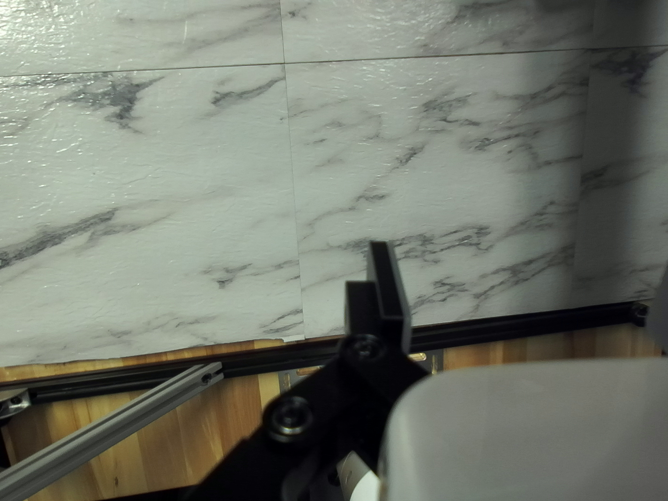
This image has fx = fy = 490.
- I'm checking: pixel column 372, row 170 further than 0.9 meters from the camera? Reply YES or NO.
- NO
